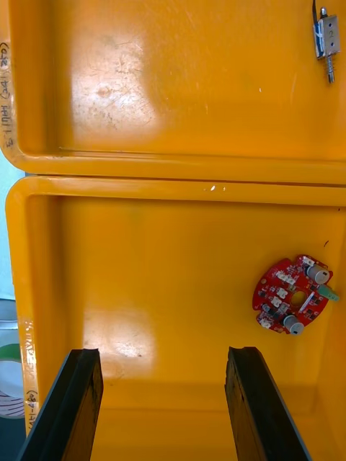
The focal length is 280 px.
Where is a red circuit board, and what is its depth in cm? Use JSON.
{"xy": [274, 295], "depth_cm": 29.8}
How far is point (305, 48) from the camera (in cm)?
25.9
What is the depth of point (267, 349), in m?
0.330
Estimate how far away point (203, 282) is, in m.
0.310
